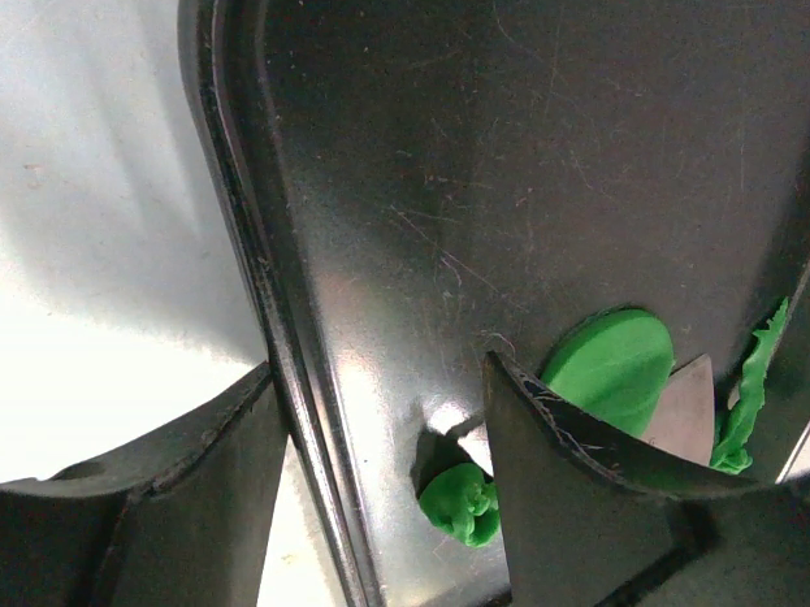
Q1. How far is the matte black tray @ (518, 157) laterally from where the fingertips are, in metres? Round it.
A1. right: 0.03

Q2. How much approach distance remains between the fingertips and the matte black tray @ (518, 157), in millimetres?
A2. 38

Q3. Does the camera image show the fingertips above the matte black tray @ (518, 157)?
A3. no

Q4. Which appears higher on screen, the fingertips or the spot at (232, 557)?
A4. the fingertips

